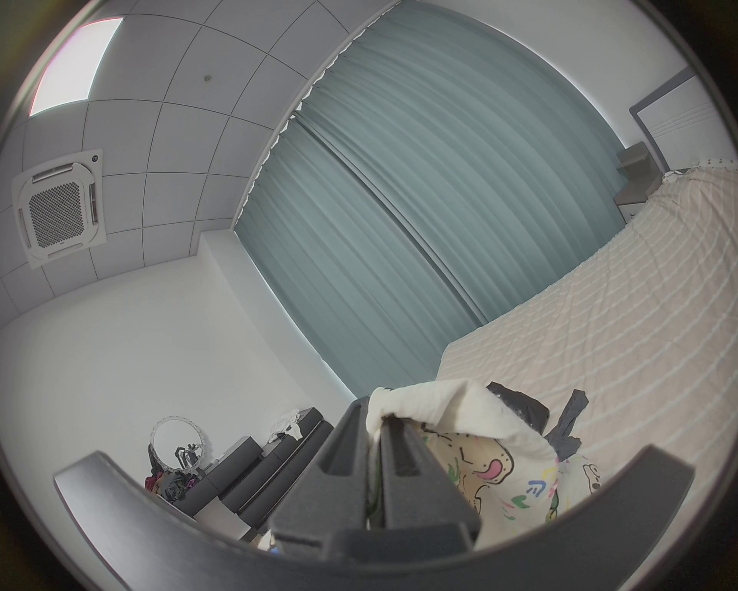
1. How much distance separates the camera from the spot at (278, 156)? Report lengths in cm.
168.7
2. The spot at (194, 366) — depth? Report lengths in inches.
58.0
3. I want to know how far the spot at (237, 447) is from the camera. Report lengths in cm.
113.9
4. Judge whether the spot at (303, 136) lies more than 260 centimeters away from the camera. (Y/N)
N
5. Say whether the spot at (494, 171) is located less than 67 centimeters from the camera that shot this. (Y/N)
N
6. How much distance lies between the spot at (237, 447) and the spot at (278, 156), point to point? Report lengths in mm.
2668
